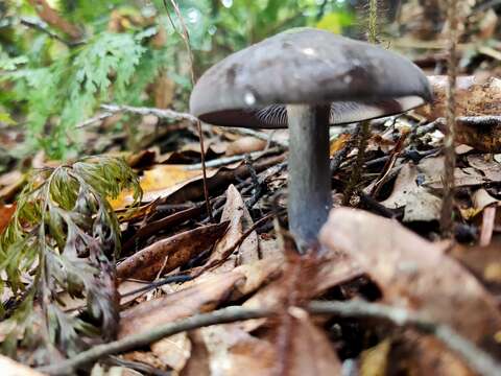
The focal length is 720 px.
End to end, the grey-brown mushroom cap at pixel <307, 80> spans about 6 centimeters.
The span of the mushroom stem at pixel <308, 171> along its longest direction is 5 centimeters.
